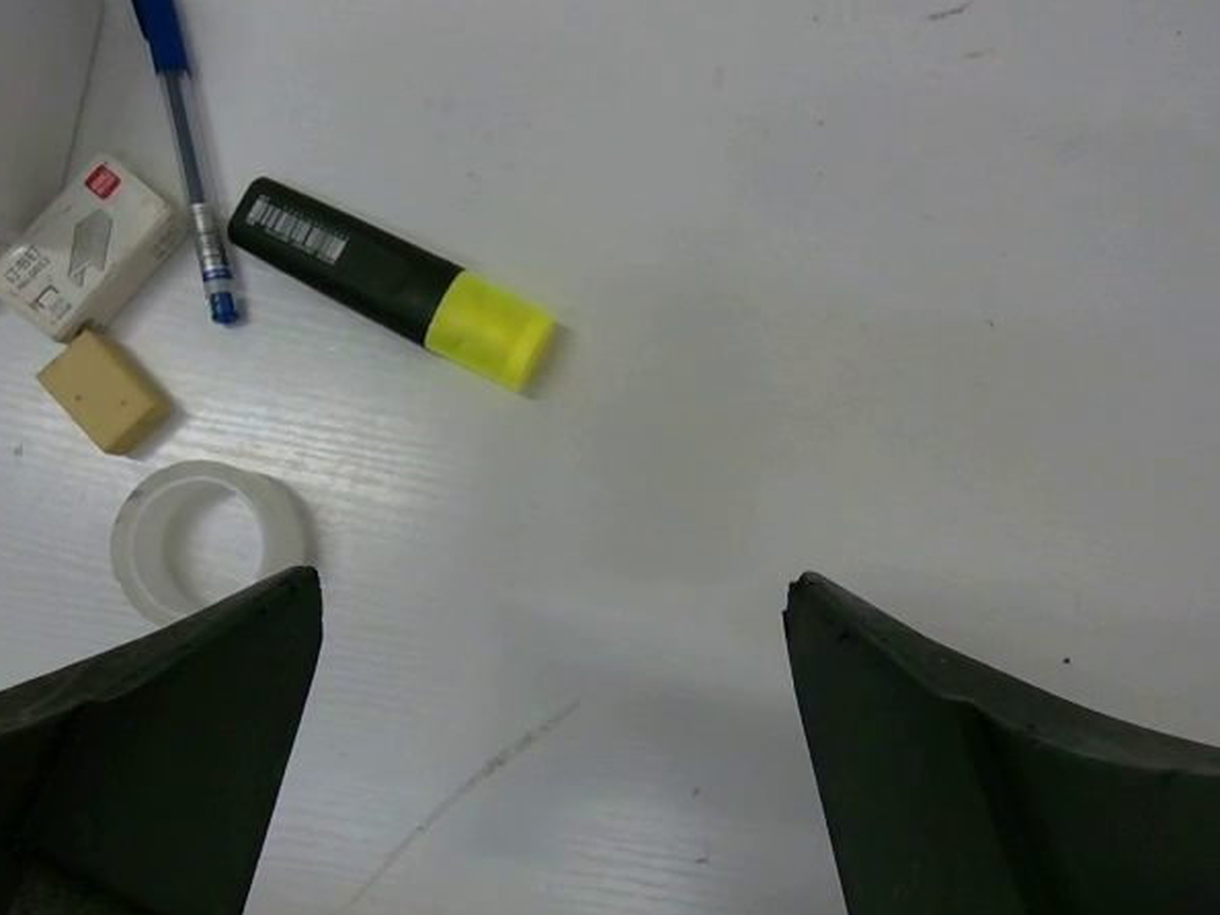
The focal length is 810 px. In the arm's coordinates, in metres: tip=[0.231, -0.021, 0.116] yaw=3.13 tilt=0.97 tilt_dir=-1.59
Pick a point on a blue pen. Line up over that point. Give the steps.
Blue pen: pixel (156, 29)
Spot straight below the gripper: (561, 579)
Offset right in the picture ≈ -0.131 m
Offset up in the picture ≈ 0.175 m
Picture right, in the arm's axes = (cos(yaw), sin(yaw)) = (cos(3.13), sin(3.13)) = (-1.000, 0.012)
Picture up, in the arm's axes = (-sin(yaw), cos(yaw)) = (-0.012, -1.000)
Move = offset right · picture right + offset up · picture up = -0.131 · (-1.000, 0.012) + 0.175 · (-0.012, -1.000) = (0.129, -0.177) m
New position = tip + move = (0.231, -0.021) + (0.129, -0.177) = (0.360, -0.198) m
Distance to move = √(0.129² + (-0.177)²) = 0.219 m
Lined up before moving (within 0.02 m)? 0.219 ≥ 0.02, so no
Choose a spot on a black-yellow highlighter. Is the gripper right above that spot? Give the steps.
Black-yellow highlighter: pixel (384, 275)
Spot straight below the gripper: (561, 579)
Offset right in the picture ≈ -0.054 m
Offset up in the picture ≈ 0.092 m
Picture right, in the arm's axes = (cos(yaw), sin(yaw)) = (cos(3.13), sin(3.13)) = (-1.000, 0.012)
Picture up, in the arm's axes = (-sin(yaw), cos(yaw)) = (-0.012, -1.000)
Move = offset right · picture right + offset up · picture up = -0.054 · (-1.000, 0.012) + 0.092 · (-0.012, -1.000) = (0.053, -0.093) m
New position = tip + move = (0.231, -0.021) + (0.053, -0.093) = (0.284, -0.114) m
Distance to move = √(0.053² + (-0.093)²) = 0.107 m
Lined up (within 0.02 m)? 0.107 ≥ 0.02, so no
